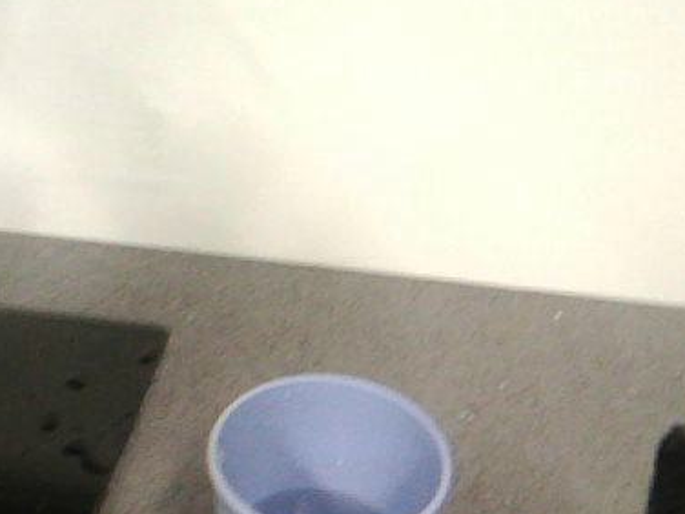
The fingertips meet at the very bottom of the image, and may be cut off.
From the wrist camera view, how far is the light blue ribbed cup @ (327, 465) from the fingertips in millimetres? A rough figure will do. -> About 237mm.
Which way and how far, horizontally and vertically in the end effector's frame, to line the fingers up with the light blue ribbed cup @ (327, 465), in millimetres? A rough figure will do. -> Right by 5mm, then down by 130mm.
